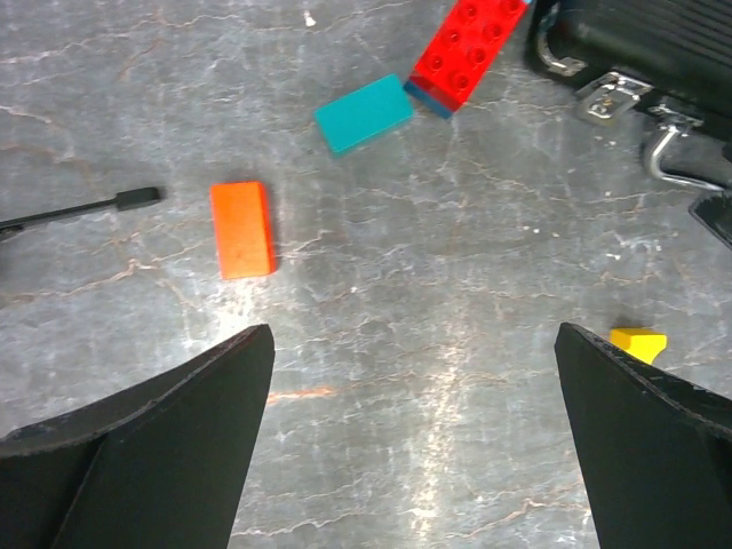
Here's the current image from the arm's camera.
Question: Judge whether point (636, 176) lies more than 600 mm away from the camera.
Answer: no

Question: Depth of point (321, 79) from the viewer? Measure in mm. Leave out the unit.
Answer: 292

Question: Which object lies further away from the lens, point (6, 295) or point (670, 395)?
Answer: point (6, 295)

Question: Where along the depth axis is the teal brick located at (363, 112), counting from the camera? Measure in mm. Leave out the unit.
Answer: 271

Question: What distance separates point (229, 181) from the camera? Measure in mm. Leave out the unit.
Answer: 294

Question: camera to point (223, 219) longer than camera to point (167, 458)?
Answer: yes

